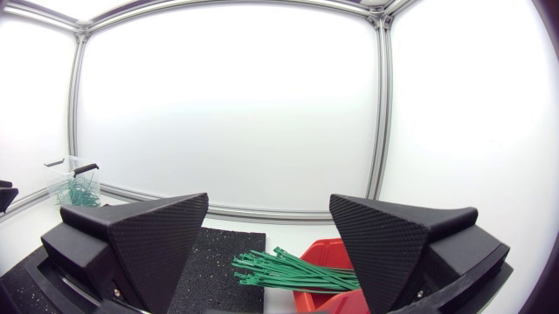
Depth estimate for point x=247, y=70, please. 23.3 inches
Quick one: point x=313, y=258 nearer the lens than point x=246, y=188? yes
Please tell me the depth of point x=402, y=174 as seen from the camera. 19.5 inches
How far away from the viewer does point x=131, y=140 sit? 24.6 inches
